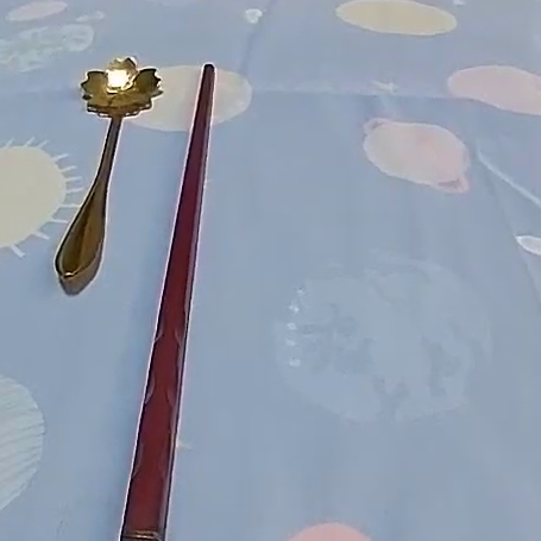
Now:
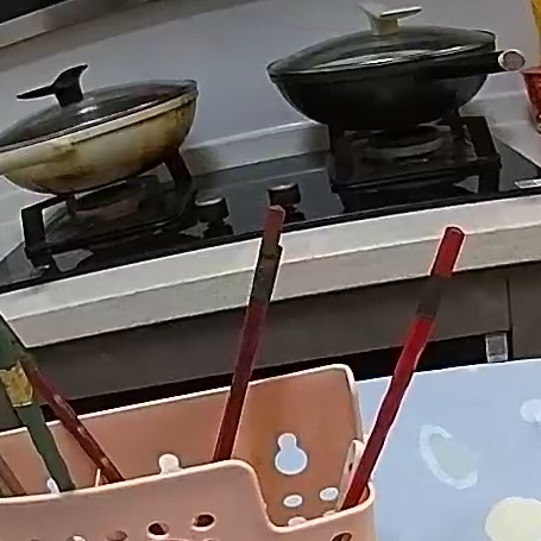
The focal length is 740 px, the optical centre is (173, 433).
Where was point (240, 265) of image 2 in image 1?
out of view
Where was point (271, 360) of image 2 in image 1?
out of view
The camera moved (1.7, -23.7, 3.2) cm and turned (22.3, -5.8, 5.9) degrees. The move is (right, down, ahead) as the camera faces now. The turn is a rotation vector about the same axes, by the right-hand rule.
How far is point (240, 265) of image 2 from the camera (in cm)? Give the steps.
Match in image 1: out of view, so can't triangulate
Depth by eye ≈ 76.5 cm
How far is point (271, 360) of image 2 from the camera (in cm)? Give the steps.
Match in image 1: out of view, so can't triangulate
Depth by eye ≈ 80.6 cm
